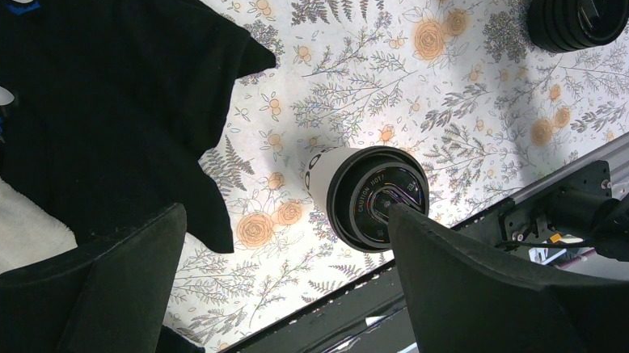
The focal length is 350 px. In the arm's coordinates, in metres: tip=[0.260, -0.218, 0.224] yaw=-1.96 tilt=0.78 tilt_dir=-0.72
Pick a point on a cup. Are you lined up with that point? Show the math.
Cup: pixel (359, 179)
Spot straight below the gripper: (225, 151)
Offset right in the image ≈ 0.084 m
Offset up in the image ≈ -0.010 m
Image right, in the arm's axes = (cos(yaw), sin(yaw)) = (cos(-1.96), sin(-1.96)) = (-0.379, -0.925)
Image up, in the arm's axes = (-sin(yaw), cos(yaw)) = (0.925, -0.379)
Move = offset right * image right + offset up * image up = 0.084 * (-0.379, -0.925) + (-0.010) * (0.925, -0.379) = (-0.041, -0.074) m
Target = tip + move = (0.260, -0.218) + (-0.041, -0.074) = (0.219, -0.292) m
Distance to move = sqrt((-0.041)^2 + (-0.074)^2) = 0.085 m
Lined up (within 0.02 m)? 0.085 >= 0.02, so no
